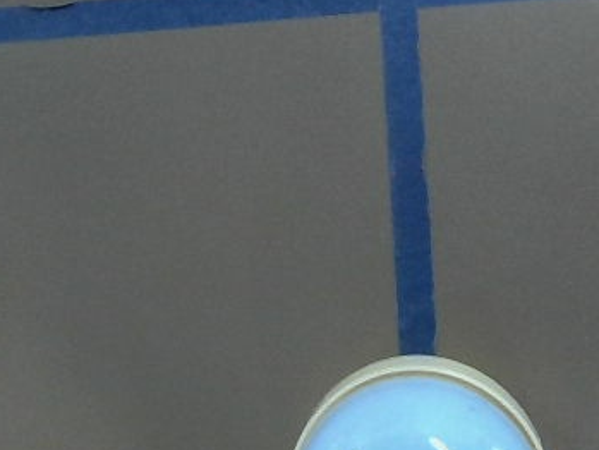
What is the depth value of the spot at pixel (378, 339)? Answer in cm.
approx. 21 cm
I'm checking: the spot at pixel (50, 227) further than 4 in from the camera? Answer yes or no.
yes
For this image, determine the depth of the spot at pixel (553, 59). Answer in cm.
approx. 20 cm
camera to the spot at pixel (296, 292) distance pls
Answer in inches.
approx. 8 in
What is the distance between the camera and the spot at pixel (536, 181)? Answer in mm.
approx. 198 mm
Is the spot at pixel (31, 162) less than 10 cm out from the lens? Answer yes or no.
no
